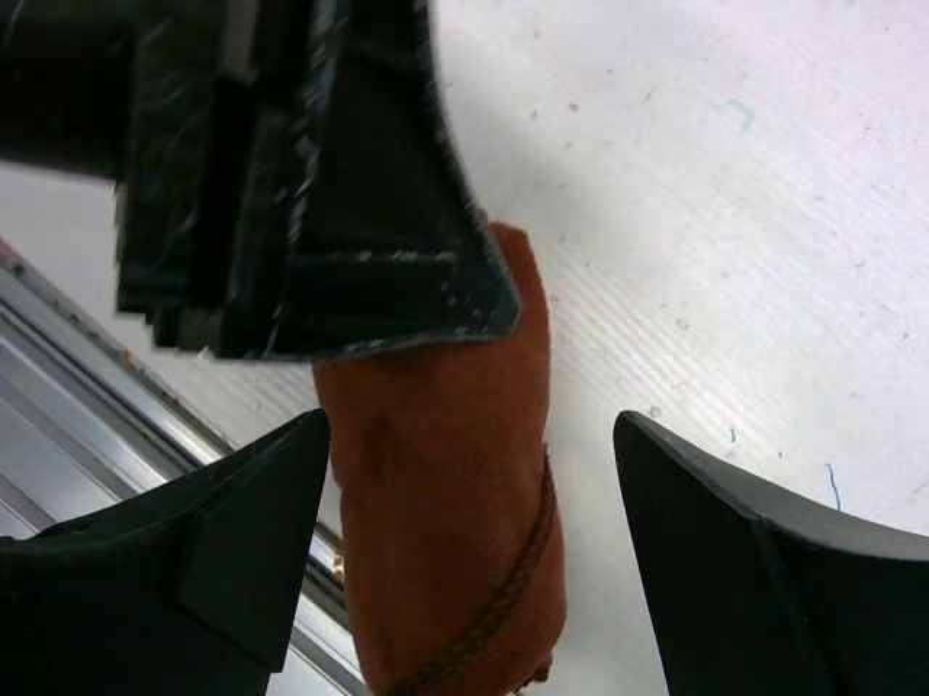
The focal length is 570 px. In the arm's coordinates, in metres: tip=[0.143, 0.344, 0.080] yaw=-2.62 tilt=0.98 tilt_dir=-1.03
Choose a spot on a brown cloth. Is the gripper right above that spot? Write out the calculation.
Brown cloth: pixel (453, 547)
Where the gripper would land: (472, 424)
Gap right in the image ≈ -0.005 m
Gap up in the image ≈ -0.033 m
Image right, in the arm's axes = (cos(yaw), sin(yaw)) = (cos(-2.62), sin(-2.62)) = (-0.867, -0.498)
Image up, in the arm's axes = (-sin(yaw), cos(yaw)) = (0.498, -0.867)
Move = gap right × image right + gap up × image up = -0.005 × (-0.867, -0.498) + (-0.033) × (0.498, -0.867) = (-0.012, 0.031) m
New position = tip + move = (0.143, 0.344) + (-0.012, 0.031) = (0.131, 0.375) m
Length of the move = √((-0.012)² + 0.031²) = 0.033 m
Lined up (within 0.02 m)? 0.033 ≥ 0.02, so no
